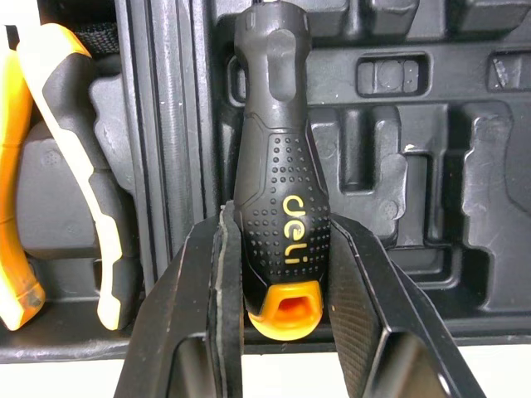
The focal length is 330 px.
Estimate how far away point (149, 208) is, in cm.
10.2
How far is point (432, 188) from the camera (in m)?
0.115
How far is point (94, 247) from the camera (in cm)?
11.7
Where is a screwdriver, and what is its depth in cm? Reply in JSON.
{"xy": [280, 194], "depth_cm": 8.1}
